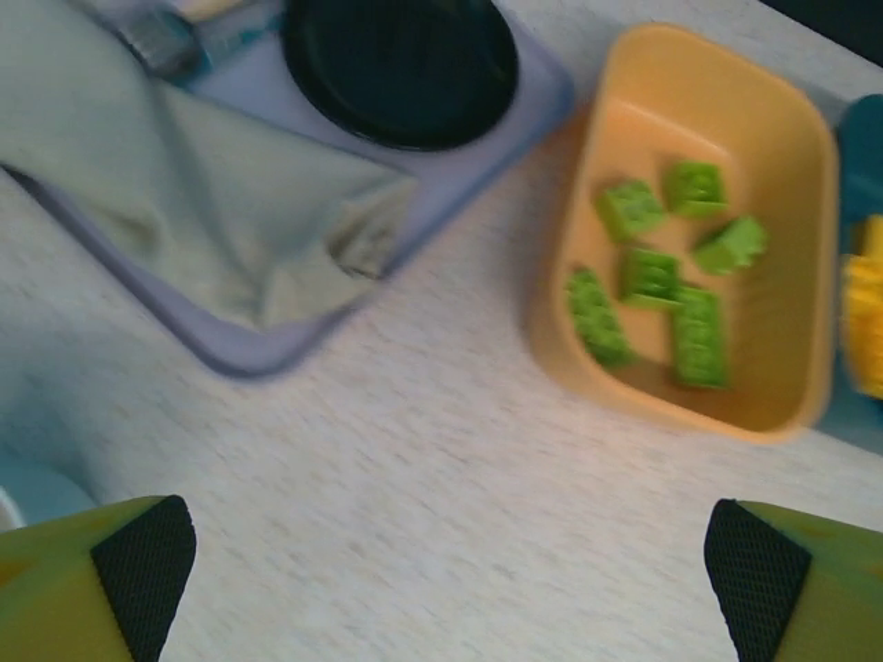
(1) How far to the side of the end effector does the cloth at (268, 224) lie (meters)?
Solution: 0.095 m to the left
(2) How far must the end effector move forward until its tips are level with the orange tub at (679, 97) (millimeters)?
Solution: 343 mm
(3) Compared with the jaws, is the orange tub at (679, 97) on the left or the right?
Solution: Right
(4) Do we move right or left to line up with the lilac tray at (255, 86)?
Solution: Left
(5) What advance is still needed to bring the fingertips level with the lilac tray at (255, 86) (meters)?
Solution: 0.279 m
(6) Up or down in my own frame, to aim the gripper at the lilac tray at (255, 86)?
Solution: Up
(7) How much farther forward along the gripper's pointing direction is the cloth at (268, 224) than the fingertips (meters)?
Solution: 0.205 m
